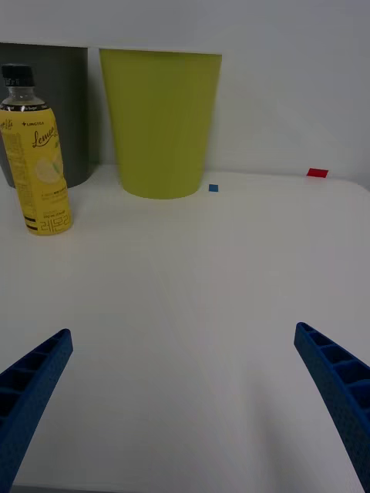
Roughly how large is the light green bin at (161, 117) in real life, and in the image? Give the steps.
Actual size ≈ 22.5 cm
Edges: (154, 198), (160, 52)
Size in pixels = √((160 - 154)² + (198 - 52)²) = 146 px
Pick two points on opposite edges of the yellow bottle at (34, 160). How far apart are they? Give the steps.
Actual size ≈ 20.5 cm
Edges: (15, 65), (49, 234)
Size in pixels = √((49 - 15)² + (234 - 65)²) = 172 px
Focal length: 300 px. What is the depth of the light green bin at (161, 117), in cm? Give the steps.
Depth = focal length · actual size / size in pixels = 300 · 22.5 / 146 = 46.2 cm
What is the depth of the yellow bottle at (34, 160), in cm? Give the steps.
Depth = focal length · actual size / size in pixels = 300 · 20.5 / 172 = 35.8 cm
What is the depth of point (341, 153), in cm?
65.2
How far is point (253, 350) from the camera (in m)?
0.281
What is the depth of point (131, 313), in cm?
31.1
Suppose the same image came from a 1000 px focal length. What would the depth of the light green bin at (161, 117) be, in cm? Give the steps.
Depth = focal length · actual size / size in pixels = 1000 · 22.5 / 146 = 154.1 cm
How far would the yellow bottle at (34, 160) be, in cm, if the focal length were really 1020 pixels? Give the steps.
Depth = focal length · actual size / size in pixels = 1020 · 20.5 / 172 = 121.6 cm
